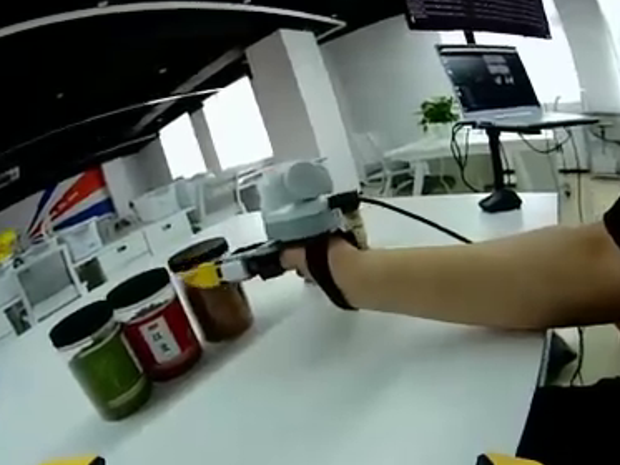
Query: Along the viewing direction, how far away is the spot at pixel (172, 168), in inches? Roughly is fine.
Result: about 253 inches
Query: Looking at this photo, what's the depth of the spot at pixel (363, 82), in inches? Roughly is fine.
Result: about 197 inches
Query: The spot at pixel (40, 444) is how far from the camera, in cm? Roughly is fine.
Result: about 29 centimeters
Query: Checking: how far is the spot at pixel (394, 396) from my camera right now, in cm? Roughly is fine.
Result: about 27 centimeters
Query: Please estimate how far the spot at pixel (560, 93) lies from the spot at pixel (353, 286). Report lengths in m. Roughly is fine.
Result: about 4.59 meters
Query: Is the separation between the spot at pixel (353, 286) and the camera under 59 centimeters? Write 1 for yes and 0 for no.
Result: 1
